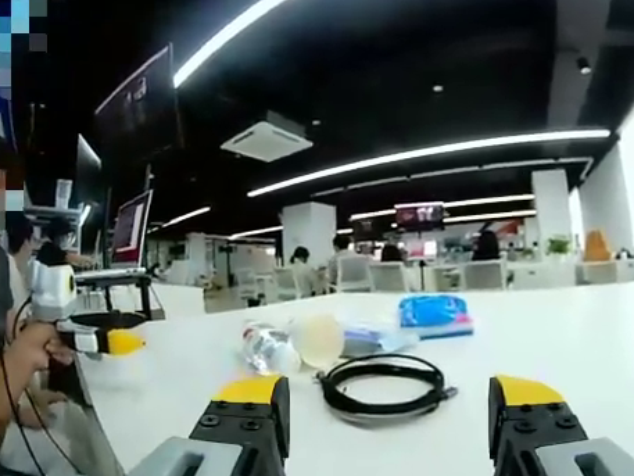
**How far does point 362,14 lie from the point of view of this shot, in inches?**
I'd say 80.5 in.

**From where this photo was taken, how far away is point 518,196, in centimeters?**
Close to 476.1 cm.

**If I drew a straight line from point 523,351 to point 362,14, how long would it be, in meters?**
Roughly 2.754 m.

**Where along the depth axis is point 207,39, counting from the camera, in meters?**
It's about 1.918 m away.

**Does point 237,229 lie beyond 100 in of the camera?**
Yes.

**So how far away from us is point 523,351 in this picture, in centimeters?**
Roughly 31.6 cm.

